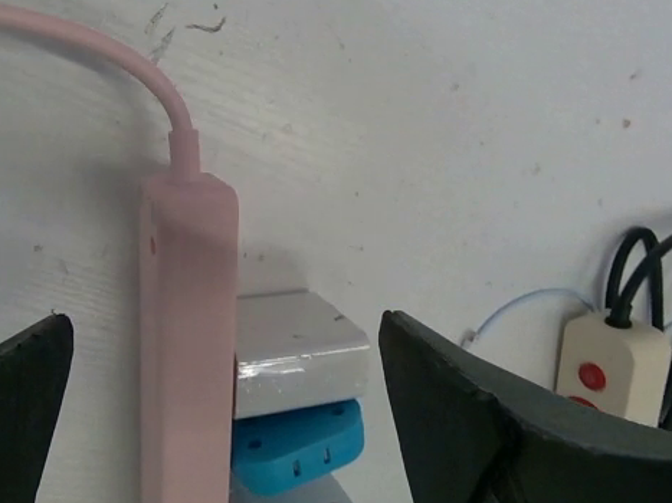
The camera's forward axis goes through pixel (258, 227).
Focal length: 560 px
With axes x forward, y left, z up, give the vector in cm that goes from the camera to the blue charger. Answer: (20.7, -0.9, -8.3)
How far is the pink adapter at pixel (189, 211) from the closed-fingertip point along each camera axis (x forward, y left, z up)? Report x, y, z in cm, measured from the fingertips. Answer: (3.2, 1.4, 2.9)
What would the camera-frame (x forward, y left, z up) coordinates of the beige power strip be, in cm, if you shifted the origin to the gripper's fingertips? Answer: (16.2, -20.6, -5.4)
